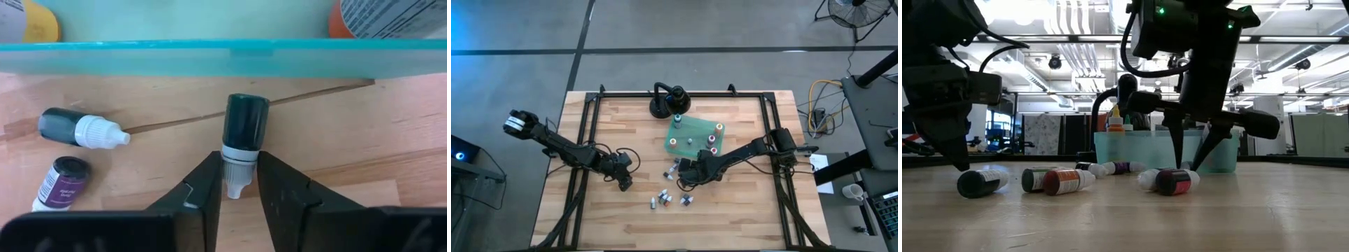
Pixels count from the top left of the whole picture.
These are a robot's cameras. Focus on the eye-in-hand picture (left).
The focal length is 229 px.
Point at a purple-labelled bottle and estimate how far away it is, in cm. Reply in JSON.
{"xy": [60, 183], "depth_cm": 11.8}
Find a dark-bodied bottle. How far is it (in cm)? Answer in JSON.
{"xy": [244, 136], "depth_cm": 9.8}
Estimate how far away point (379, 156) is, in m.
0.10
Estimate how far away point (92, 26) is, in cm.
13.2
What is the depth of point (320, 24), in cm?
10.6
